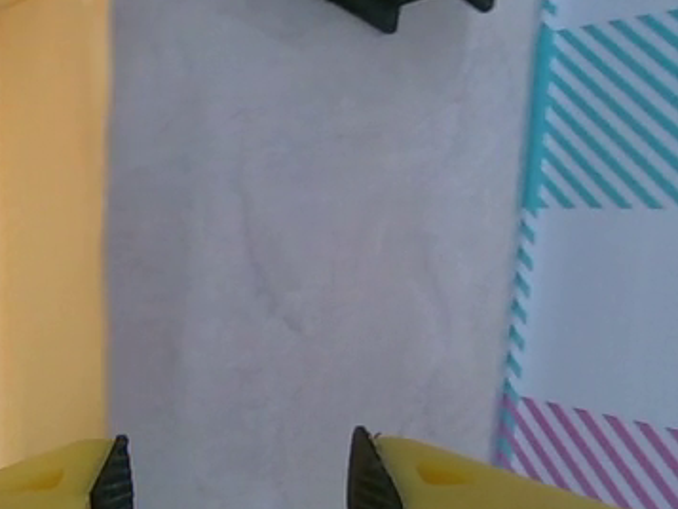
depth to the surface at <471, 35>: 30.8cm
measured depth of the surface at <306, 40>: 24.2cm
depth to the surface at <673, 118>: 33.1cm
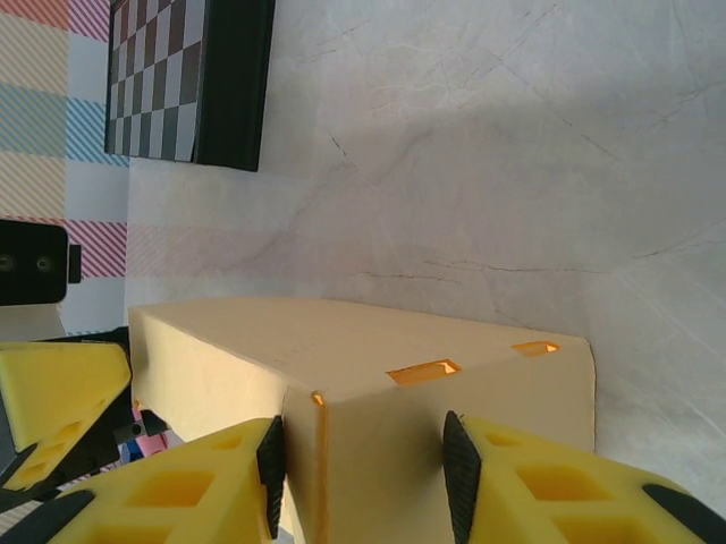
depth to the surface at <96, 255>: 68.6cm
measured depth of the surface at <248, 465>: 6.9cm
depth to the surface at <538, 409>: 12.0cm
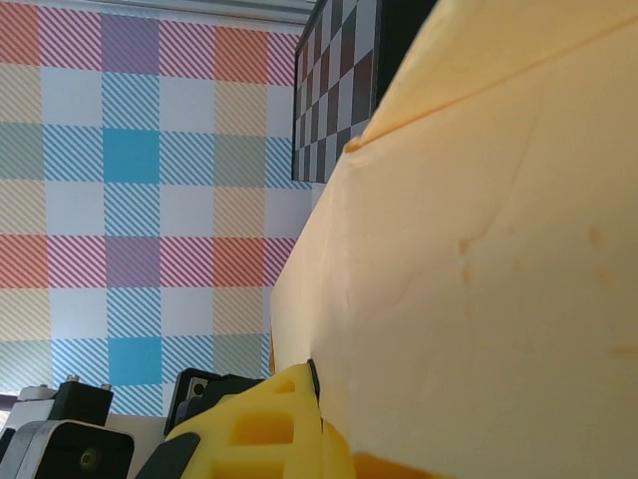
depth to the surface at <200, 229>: 67.0cm
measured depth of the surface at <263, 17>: 63.7cm
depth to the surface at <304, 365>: 8.8cm
